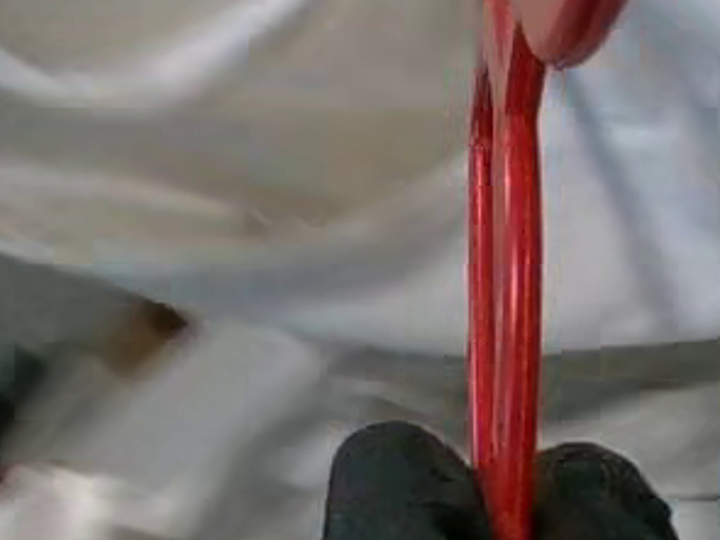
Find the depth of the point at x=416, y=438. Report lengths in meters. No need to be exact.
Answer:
0.08 m.
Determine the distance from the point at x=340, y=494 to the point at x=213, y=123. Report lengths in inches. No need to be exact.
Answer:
7 in.
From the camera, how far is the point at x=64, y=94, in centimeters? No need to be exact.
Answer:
23 cm.
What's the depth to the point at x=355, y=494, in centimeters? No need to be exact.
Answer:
8 cm.
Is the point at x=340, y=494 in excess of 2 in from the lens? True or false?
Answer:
True.
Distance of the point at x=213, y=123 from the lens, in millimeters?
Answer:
238 mm.
